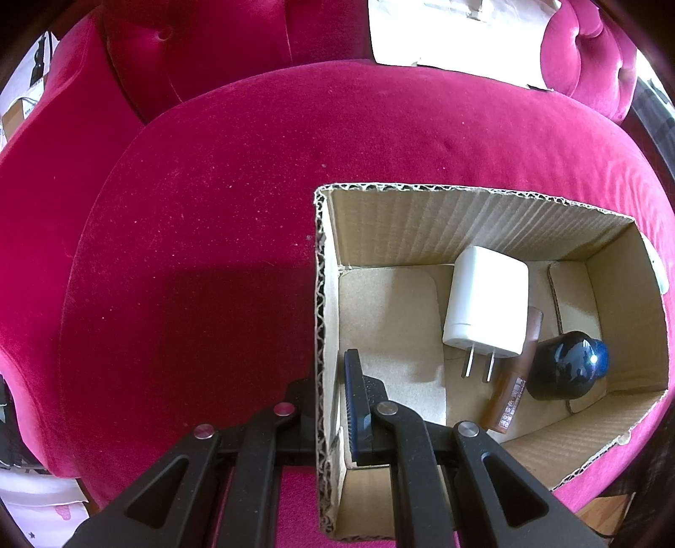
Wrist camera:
ok so the white plug charger located at (484, 304) and the open cardboard box located at (322, 295), which one is further away from the camera in this shot
the white plug charger

Guess how far the brown tube located at (512, 392) is from the lens.
about 10.2cm

Which lies at the greater depth: pixel (501, 408) or pixel (318, 111)?
pixel (318, 111)

What's the distance from my viewpoint to pixel (531, 363)?
about 10.6cm

How much distance separates the camera from pixel (282, 462)?
about 6.6cm

If I'm looking through this camera, how far away is pixel (326, 406)?
about 7.1cm

Guess how far pixel (384, 173) is from the lens.
about 17.0cm

